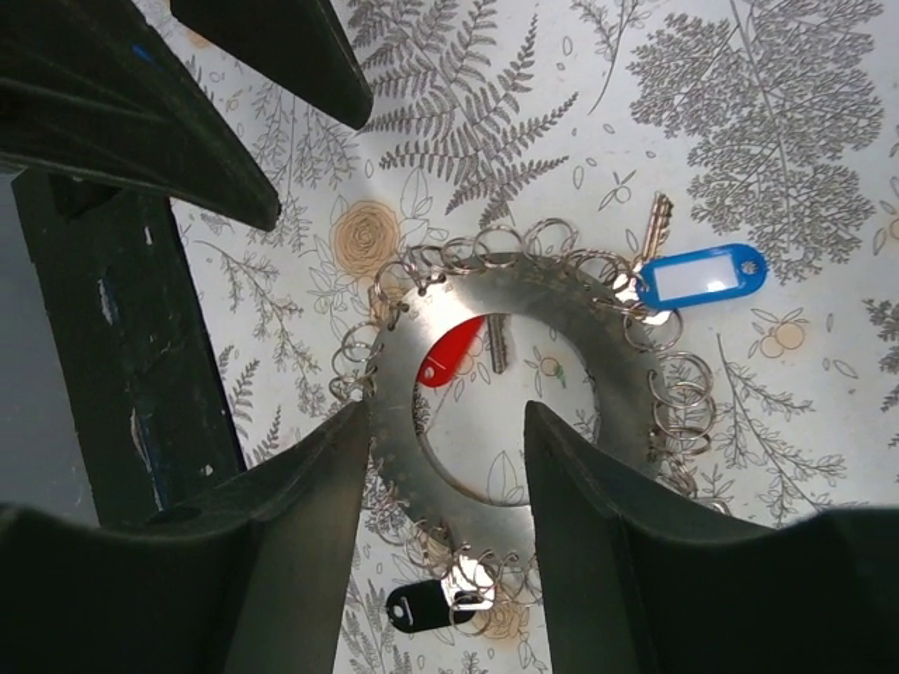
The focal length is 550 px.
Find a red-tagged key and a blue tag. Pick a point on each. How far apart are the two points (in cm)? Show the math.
Red-tagged key: pixel (441, 361), depth ≈ 26.1 cm
Blue tag: pixel (725, 273), depth ≈ 21.8 cm
Offset across the image ≈ 11.9 cm
Depth offset = 26.1 - 21.8 = 4.3 cm
Straight-line distance = sqrt(offset across the image^2 + depth offset^2) = sqrt(11.9^2 + 4.3^2) = 12.7 cm
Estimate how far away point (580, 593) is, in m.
0.08
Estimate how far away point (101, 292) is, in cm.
34.9
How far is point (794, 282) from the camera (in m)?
0.21
